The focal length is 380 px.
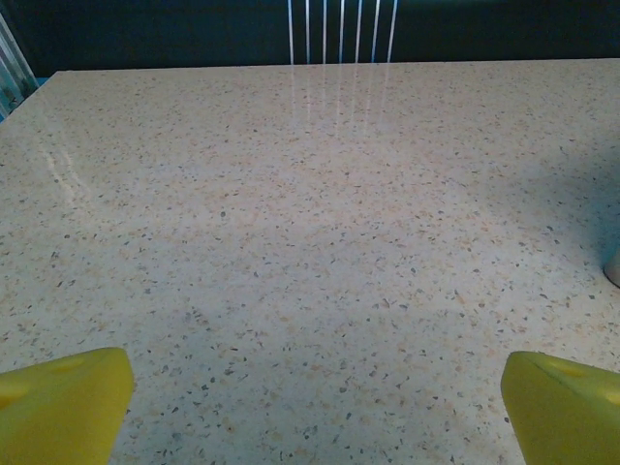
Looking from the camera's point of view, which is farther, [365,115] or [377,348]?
[365,115]

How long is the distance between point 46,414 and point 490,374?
17.1 centimetres

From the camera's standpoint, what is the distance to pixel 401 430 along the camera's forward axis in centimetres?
15.7

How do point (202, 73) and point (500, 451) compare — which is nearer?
point (500, 451)

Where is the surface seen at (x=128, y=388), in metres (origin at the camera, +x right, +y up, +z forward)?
(-0.046, -0.040, 0.095)

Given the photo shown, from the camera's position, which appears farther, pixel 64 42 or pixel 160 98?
pixel 64 42

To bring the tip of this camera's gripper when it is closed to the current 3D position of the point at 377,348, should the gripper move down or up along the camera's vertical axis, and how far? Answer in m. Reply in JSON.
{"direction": "down", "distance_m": 0.022}

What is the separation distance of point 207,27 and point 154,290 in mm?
320

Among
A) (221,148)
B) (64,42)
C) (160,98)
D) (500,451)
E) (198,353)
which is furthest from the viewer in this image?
(64,42)

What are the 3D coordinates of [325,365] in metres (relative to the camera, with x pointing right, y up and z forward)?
(0.007, -0.063, 0.177)

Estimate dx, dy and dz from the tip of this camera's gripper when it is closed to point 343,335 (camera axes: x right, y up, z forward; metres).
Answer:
(0.015, -0.017, 0.095)

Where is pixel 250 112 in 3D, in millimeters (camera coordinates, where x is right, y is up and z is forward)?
(-55, 110, 347)

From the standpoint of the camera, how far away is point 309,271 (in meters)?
0.217

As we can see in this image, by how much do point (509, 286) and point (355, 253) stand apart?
0.286ft

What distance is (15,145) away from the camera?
1.037 feet

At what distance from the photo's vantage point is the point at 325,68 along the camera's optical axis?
0.414m

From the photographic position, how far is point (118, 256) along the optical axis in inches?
8.96

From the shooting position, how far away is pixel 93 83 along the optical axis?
0.398m

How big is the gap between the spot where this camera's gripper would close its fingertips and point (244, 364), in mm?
96

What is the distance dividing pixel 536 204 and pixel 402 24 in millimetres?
262

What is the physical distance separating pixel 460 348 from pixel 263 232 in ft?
0.425

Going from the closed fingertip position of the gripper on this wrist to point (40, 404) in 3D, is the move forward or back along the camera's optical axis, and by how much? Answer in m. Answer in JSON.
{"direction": "back", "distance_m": 0.027}

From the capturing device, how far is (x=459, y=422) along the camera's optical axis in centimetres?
15.8

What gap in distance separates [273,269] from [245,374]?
0.063m

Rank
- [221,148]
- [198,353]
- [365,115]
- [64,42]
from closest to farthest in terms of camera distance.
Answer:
[198,353] < [221,148] < [365,115] < [64,42]

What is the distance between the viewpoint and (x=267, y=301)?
0.665 feet

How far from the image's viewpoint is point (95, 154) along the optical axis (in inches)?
11.98
